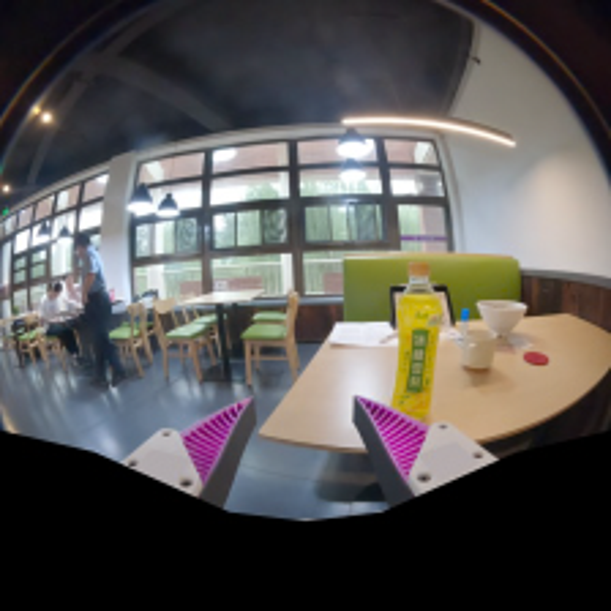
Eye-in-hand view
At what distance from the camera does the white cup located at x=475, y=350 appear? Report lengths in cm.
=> About 39.5 cm.
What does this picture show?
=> A gripper with two magenta-ribbed fingers faces a wooden table holding a drink bottle, a cup and a bowl, with chairs, people and large windows in the background.
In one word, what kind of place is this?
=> Restaurant
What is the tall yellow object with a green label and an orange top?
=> It is a bottle of drink.
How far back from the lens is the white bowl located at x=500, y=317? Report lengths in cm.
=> About 53.6 cm.
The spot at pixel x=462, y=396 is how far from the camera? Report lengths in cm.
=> About 31.7 cm.
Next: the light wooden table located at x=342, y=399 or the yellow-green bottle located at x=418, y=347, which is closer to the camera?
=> The yellow-green bottle.
